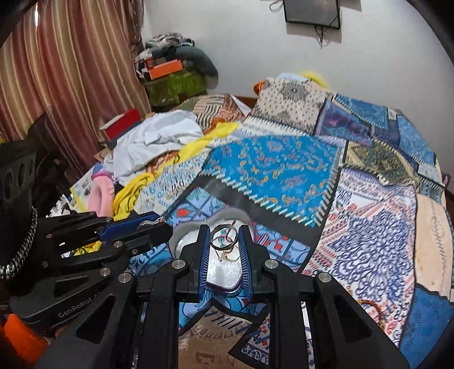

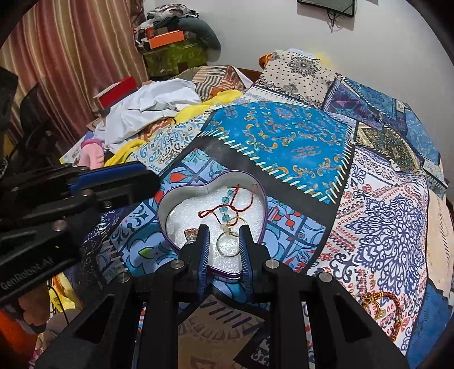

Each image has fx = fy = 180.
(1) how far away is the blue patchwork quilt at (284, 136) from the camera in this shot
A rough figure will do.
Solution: 24 centimeters.
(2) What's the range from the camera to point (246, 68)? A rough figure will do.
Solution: 131 centimeters, roughly.
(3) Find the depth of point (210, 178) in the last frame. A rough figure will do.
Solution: It's about 21 centimeters away.
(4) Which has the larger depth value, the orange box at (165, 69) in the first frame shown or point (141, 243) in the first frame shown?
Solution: The orange box at (165, 69) in the first frame shown sits farther back.
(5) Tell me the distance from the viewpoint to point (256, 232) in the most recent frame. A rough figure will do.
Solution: About 14 centimeters.
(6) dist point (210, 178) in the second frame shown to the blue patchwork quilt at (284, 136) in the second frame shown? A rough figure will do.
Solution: ~13 centimeters
